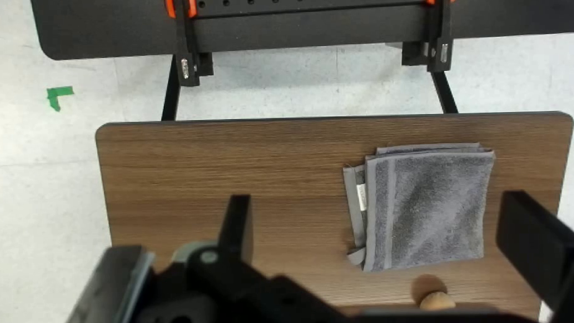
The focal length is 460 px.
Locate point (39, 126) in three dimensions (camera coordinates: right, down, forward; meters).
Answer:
(-0.733, -0.104, 1.375)

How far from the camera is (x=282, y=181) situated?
0.621m

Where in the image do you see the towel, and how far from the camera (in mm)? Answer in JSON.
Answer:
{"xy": [430, 209], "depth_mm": 594}

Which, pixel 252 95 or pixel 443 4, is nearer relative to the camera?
pixel 443 4

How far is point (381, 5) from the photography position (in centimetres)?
48.6

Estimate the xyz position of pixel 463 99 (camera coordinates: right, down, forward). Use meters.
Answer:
(0.491, -0.172, 1.252)

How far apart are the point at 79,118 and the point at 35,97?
0.432ft

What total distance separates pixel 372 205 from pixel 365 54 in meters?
0.774

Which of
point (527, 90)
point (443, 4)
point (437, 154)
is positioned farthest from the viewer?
point (527, 90)

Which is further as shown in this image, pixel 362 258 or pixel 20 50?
pixel 20 50

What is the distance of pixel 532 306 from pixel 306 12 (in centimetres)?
55.6

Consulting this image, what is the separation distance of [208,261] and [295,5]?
1.373ft

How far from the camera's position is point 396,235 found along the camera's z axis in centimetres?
61.5

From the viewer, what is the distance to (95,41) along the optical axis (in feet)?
1.689

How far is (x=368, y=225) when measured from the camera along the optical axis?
1.979 feet

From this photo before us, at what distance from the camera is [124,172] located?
61.6cm

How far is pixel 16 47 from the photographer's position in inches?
51.14

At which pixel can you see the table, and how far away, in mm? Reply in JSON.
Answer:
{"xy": [295, 203], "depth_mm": 631}

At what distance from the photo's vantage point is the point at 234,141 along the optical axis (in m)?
0.603
